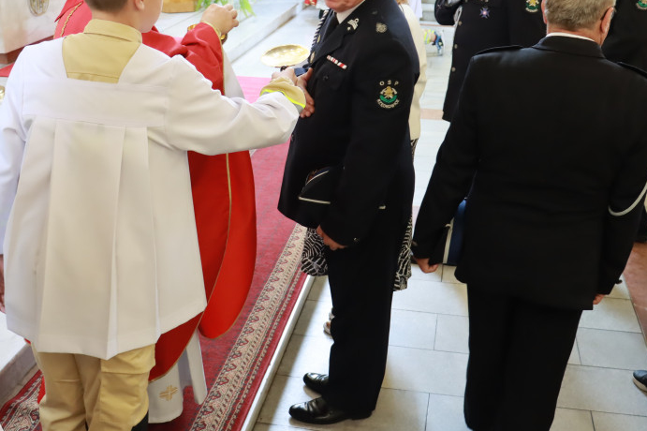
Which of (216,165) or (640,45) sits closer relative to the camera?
(216,165)

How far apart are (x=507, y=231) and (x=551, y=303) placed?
214mm

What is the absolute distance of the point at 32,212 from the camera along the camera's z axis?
1.72 metres

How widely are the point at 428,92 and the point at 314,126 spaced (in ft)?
15.6

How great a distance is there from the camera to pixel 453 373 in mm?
2927

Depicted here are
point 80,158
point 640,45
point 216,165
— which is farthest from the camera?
point 640,45

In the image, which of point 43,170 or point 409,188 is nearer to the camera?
point 43,170

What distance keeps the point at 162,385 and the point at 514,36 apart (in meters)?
2.07

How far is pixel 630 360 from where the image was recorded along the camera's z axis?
304 cm

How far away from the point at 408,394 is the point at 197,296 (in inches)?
46.2

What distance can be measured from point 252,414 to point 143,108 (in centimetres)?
130

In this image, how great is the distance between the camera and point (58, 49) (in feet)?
5.53

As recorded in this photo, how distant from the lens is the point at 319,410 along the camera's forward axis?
103 inches

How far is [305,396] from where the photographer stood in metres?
2.77

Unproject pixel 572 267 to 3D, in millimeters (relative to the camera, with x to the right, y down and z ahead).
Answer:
(636, 132, 1980)

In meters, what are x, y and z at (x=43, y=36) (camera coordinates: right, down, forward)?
(-2.28, -1.46, 6.18)

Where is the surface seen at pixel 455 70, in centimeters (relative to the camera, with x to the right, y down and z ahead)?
(62, -68, 357)

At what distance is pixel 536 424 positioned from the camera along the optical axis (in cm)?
216

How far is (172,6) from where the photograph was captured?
8033 millimetres

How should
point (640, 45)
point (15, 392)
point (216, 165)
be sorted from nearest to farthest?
point (216, 165), point (15, 392), point (640, 45)

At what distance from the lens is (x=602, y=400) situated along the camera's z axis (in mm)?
2801

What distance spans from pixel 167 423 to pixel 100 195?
1.10m

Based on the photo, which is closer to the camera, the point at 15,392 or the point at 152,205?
the point at 152,205
